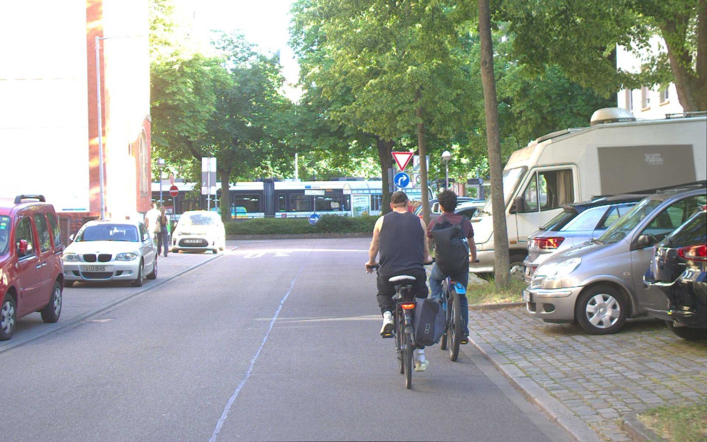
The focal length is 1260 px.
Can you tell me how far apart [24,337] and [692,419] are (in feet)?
34.2

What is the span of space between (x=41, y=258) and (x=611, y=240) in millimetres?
7640

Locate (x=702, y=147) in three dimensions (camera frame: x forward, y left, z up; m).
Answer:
(21.46, -5.98, 1.17)

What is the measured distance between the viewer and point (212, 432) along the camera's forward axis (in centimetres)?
899

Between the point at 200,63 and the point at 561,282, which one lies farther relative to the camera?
the point at 200,63

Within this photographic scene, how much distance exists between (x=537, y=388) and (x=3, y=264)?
7669mm

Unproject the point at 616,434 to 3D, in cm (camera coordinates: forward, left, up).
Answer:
(869, -183, -149)

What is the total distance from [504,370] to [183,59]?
43779 millimetres

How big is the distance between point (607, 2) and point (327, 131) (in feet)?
150

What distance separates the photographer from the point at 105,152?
4382 centimetres

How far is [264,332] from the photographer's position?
54.3ft

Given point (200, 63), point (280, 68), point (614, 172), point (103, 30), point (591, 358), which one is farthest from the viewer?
point (280, 68)

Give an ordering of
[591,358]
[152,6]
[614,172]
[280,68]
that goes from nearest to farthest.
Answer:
[591,358], [614,172], [152,6], [280,68]

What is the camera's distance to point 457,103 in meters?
34.0

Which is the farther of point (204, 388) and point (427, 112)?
point (427, 112)

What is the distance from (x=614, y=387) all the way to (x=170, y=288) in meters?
17.0

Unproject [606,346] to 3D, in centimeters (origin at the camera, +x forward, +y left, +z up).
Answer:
(1384, -280, -142)

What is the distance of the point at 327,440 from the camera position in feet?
28.1

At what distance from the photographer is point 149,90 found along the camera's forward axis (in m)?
51.0

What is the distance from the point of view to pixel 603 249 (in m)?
15.0

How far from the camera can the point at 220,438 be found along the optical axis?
28.6ft

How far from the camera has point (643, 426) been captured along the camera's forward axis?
8.48 m
